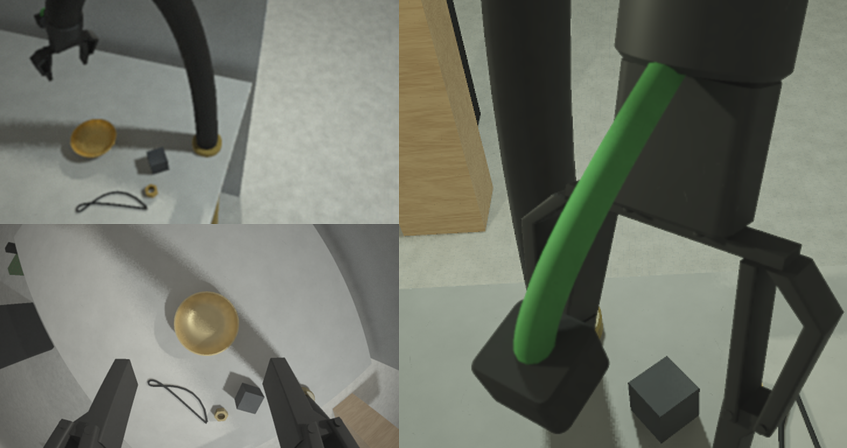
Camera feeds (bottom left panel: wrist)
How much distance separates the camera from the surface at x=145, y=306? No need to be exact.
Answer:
Estimated at 43 cm.
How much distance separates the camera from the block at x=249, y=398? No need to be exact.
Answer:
Estimated at 40 cm.
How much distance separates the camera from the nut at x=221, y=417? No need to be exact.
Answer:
Estimated at 46 cm.
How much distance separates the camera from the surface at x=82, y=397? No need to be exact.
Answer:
Estimated at 156 cm.
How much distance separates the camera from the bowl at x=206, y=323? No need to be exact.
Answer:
Estimated at 42 cm.
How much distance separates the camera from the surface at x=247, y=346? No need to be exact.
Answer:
Estimated at 43 cm.
